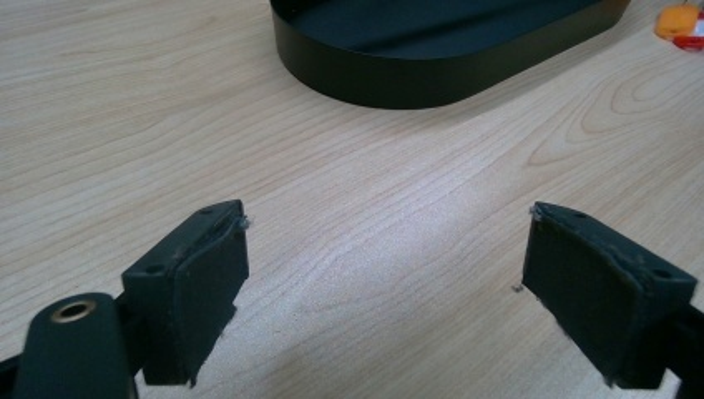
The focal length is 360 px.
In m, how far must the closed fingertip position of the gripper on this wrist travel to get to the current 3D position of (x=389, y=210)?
0.05

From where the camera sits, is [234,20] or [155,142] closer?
[155,142]

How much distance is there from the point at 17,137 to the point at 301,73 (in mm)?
148

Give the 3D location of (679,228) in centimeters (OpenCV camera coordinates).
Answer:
(14.6, 1.3, 15.9)

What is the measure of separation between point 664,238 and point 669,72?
0.466 ft

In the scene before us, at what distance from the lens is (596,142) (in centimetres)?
19.1

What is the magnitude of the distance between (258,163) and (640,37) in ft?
0.93

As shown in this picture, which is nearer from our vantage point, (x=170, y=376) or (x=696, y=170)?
(x=170, y=376)

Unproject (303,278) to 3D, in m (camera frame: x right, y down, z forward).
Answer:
(-0.019, 0.031, 0.140)

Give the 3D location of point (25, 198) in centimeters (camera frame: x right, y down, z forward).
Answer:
(-14.4, -0.1, 15.8)

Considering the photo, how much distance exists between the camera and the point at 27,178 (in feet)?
0.54

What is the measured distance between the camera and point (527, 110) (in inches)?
8.03

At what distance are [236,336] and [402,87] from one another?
0.14m

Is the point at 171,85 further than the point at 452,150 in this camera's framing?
Yes

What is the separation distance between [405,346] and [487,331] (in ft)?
0.10

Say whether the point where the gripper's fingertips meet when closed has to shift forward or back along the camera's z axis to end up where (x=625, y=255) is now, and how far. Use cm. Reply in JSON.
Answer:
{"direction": "back", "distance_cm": 4.6}

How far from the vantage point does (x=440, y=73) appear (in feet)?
0.62

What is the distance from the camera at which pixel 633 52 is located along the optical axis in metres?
0.24

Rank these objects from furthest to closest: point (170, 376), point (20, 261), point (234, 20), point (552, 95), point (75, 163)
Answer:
point (234, 20)
point (552, 95)
point (75, 163)
point (20, 261)
point (170, 376)

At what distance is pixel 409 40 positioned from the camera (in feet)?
0.80

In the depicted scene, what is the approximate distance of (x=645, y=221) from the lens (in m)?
0.16

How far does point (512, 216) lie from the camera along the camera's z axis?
0.526ft

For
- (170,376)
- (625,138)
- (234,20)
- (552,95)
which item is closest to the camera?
(170,376)

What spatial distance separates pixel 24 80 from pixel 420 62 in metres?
0.23

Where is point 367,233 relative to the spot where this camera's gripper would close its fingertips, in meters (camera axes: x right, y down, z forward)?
(-0.003, 0.007, 0.040)

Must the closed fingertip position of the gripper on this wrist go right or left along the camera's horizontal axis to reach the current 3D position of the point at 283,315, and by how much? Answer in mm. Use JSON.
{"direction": "left", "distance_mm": 35}

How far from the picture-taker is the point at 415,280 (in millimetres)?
141
